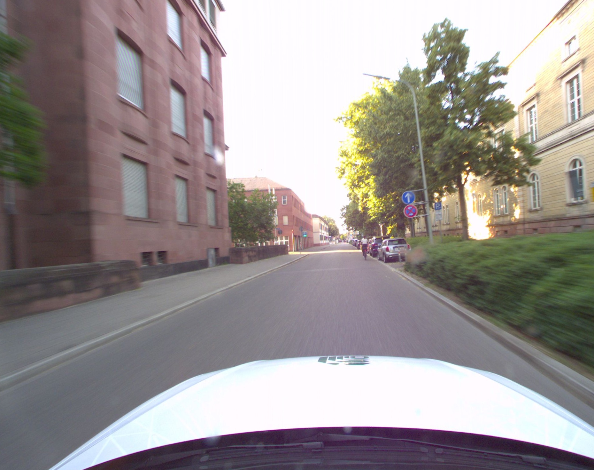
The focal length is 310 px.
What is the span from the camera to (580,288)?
324 centimetres

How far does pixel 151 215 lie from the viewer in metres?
13.9

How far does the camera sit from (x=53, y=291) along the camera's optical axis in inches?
319

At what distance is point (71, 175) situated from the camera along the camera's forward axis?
10770mm

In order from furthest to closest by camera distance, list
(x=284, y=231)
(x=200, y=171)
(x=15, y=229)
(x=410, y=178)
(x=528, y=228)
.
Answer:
(x=284, y=231)
(x=528, y=228)
(x=410, y=178)
(x=200, y=171)
(x=15, y=229)

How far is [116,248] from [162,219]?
308 centimetres

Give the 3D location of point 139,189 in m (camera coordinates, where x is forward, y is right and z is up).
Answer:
(13.72, -6.28, 1.82)

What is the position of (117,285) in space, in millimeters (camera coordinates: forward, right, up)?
(10116, -5266, -1484)

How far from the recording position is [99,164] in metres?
11.1

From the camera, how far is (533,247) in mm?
5578

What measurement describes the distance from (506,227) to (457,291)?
106 feet

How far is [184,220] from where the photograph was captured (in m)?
17.0

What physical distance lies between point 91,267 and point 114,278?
2.80ft

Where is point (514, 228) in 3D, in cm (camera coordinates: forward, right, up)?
(3056, 2359, 66)

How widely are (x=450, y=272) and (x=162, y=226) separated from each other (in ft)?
39.1

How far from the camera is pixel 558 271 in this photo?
4.00 meters

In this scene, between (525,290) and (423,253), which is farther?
(423,253)

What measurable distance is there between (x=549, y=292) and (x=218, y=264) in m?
17.6

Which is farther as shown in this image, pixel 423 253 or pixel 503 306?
pixel 423 253

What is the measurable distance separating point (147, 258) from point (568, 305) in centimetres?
1374

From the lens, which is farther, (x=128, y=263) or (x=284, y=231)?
(x=284, y=231)

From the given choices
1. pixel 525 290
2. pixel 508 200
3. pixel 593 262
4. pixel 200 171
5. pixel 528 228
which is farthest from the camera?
pixel 508 200

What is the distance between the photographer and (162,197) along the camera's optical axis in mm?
14491
